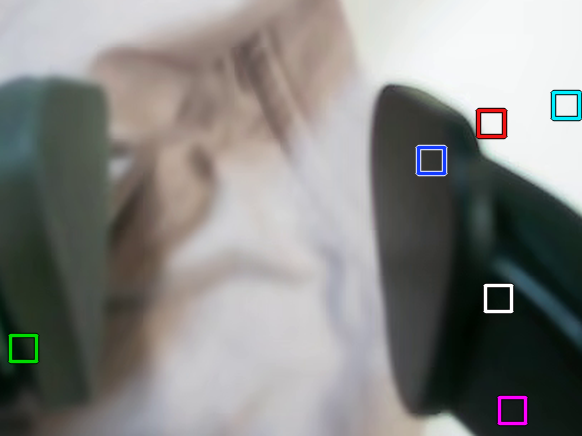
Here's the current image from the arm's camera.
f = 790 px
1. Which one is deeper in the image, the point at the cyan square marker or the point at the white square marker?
The point at the cyan square marker, it's more distant.
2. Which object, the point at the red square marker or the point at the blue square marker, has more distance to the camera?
Looks like the point at the red square marker.
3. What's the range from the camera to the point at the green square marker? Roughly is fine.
Looks like 9 centimetres.
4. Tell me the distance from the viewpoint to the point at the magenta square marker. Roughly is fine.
Roughly 9 centimetres from the viewpoint.
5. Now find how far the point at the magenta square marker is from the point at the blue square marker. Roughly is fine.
approx 3 centimetres
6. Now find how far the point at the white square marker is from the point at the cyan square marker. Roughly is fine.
It's about 13 centimetres.
